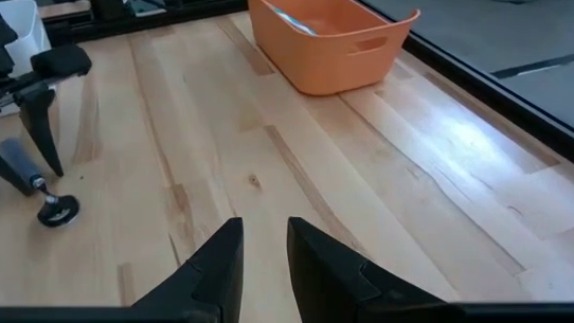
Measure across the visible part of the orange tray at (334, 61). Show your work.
Physical size ≈ 18.4 cm
Edge pixels: (256, 41), (402, 41)
Size in the image = 402 − 256 = 146 px
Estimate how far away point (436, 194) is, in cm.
29.1
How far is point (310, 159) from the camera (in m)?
0.328
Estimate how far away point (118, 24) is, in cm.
52.8
